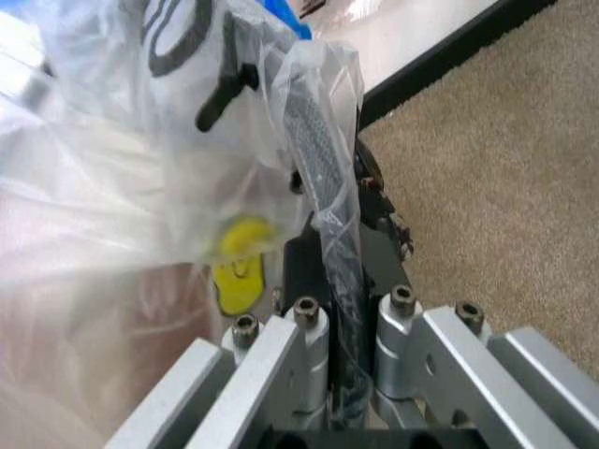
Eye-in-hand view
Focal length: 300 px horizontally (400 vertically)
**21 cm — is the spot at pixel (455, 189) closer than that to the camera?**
no

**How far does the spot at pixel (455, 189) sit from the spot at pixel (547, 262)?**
The distance is about 12.8 cm.

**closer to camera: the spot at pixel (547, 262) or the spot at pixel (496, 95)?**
I'd say the spot at pixel (547, 262).

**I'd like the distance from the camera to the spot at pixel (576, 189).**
Its depth is about 36.6 cm.

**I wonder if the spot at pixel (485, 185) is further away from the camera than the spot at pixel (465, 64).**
no

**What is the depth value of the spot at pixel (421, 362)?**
It's roughly 8.1 cm from the lens.

